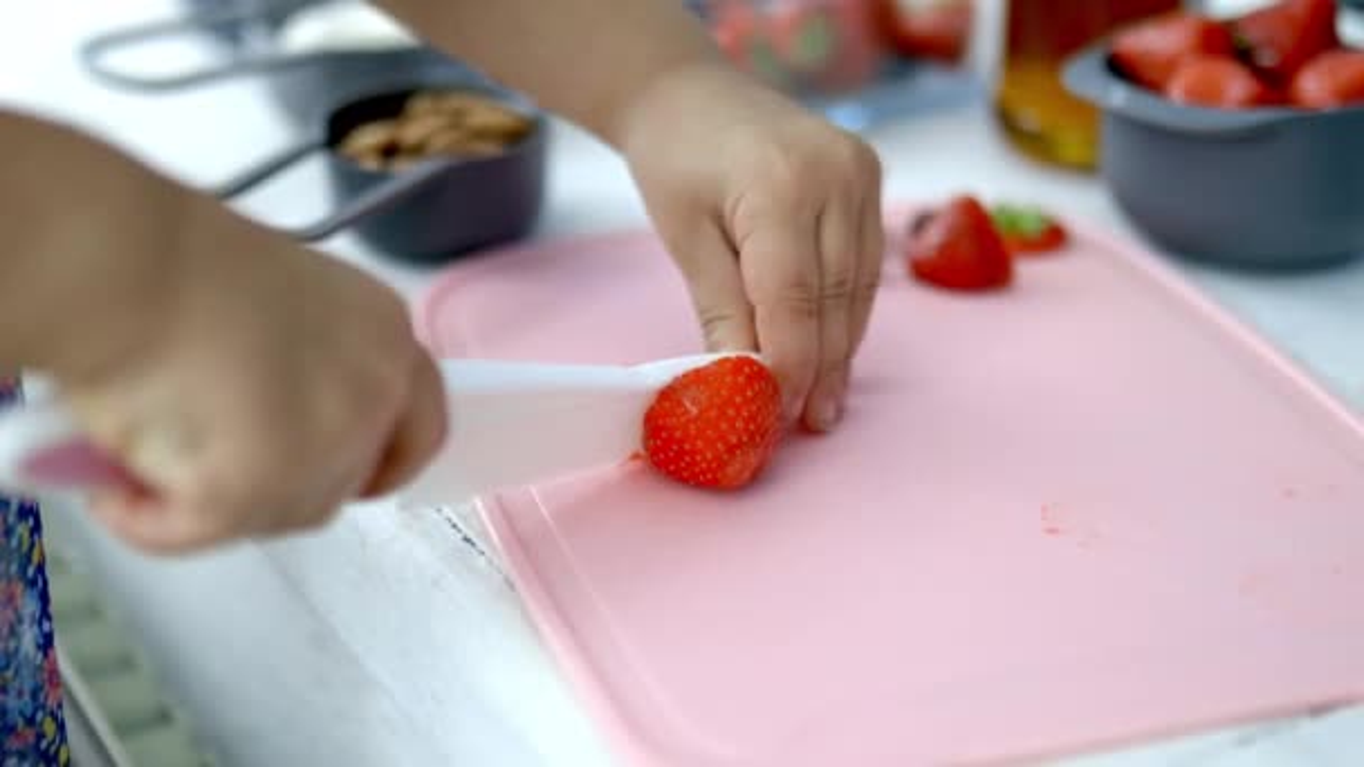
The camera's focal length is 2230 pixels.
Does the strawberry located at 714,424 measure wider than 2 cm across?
yep
